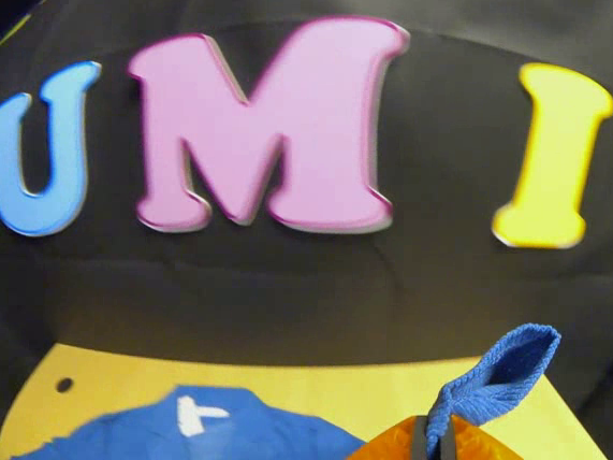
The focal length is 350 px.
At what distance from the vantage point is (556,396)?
41.0 centimetres

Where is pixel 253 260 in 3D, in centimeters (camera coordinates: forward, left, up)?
(50.0, 7.8, -4.8)

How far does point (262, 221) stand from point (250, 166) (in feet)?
0.285

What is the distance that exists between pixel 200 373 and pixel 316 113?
1.812 ft

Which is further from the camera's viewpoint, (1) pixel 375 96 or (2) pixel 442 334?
(2) pixel 442 334

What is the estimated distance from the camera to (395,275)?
48.3 cm

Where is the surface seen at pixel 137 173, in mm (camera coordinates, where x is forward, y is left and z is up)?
(463, 257, 98)

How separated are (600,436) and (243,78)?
3.687ft

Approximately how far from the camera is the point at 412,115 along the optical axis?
0.388 m

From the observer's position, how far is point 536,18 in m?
0.319

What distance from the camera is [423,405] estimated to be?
0.463m

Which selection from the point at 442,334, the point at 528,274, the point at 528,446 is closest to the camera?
the point at 528,446

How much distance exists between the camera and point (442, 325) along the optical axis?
20.57 inches

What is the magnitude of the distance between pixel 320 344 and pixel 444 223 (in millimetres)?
317

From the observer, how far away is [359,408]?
47.9 cm

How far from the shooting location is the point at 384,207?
1.429 ft

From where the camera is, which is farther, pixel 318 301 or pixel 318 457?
pixel 318 301

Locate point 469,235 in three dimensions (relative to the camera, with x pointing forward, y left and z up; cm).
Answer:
(44.1, -22.6, -0.6)

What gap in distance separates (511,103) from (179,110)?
0.435 metres

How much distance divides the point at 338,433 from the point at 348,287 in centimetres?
25.3

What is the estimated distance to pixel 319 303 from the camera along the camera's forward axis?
1.717 ft

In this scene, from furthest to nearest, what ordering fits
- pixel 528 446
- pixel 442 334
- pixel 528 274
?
1. pixel 442 334
2. pixel 528 274
3. pixel 528 446
